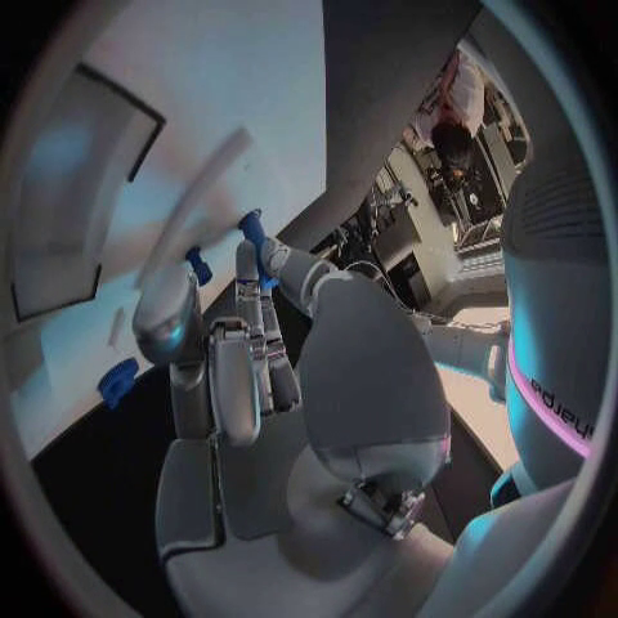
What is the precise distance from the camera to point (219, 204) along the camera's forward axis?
0.092 m

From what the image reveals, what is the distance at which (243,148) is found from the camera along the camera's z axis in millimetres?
74

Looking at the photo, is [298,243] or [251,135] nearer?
[251,135]

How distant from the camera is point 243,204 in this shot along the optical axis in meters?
0.113

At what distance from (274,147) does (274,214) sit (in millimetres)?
80

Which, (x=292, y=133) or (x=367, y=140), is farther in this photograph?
(x=367, y=140)

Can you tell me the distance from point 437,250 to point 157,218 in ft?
12.485

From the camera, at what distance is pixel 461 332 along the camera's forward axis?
0.326 m

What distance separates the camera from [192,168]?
6.0cm

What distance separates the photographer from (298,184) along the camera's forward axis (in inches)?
6.02

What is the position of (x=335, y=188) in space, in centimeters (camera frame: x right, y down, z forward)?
(4.9, -15.4, 25.0)

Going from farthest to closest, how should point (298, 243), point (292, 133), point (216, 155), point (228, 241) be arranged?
point (298, 243) → point (228, 241) → point (292, 133) → point (216, 155)

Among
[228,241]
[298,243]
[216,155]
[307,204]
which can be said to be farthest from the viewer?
[298,243]

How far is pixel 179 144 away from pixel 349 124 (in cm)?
14.0

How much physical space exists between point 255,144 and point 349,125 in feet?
0.329

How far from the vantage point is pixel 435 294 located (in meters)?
2.876

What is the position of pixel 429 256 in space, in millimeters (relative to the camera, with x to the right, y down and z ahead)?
(2379, -798, 2773)

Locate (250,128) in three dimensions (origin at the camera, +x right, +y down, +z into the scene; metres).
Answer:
(-0.027, -0.072, 0.066)

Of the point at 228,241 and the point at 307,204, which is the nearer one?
the point at 228,241

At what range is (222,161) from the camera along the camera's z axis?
0.070 meters

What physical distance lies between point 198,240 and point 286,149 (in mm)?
78

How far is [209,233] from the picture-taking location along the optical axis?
0.351 feet
